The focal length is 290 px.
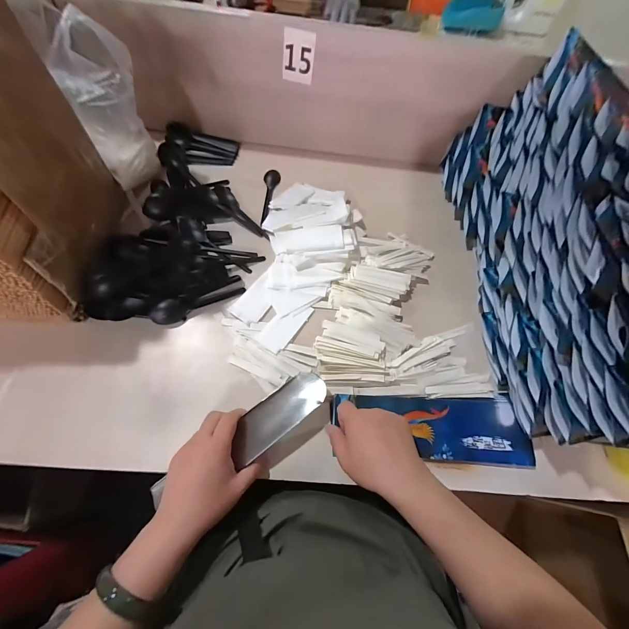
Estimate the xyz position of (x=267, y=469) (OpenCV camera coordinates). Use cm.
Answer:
(-6.2, 20.4, 38.5)

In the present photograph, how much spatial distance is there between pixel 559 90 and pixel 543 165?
0.327 feet

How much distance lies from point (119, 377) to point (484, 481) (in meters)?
0.521

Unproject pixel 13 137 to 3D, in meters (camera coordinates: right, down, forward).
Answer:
(-0.328, -0.193, 0.318)

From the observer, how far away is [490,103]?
0.496m

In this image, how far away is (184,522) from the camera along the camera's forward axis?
0.960ft

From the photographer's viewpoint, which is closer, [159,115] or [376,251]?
[376,251]

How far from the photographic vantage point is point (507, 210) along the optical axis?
17.02 inches

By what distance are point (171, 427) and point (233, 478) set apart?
13.1cm

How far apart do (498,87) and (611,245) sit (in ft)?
1.092

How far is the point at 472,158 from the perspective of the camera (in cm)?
49.9

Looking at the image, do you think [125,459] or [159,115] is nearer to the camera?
[125,459]

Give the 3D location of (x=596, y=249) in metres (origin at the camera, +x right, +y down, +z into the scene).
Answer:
(0.326, -0.075, 0.337)

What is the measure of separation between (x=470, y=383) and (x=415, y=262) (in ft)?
0.709

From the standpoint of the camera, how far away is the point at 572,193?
363 millimetres

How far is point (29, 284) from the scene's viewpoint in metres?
0.348

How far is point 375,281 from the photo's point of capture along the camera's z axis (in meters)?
0.480

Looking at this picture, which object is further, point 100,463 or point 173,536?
point 100,463

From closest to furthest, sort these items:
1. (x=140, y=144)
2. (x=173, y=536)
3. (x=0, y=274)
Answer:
(x=173, y=536) → (x=0, y=274) → (x=140, y=144)

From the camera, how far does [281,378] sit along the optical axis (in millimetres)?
432

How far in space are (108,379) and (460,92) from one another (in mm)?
731

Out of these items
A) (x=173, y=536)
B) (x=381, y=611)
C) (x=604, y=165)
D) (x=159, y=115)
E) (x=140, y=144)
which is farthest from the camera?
(x=159, y=115)

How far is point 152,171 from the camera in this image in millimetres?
539
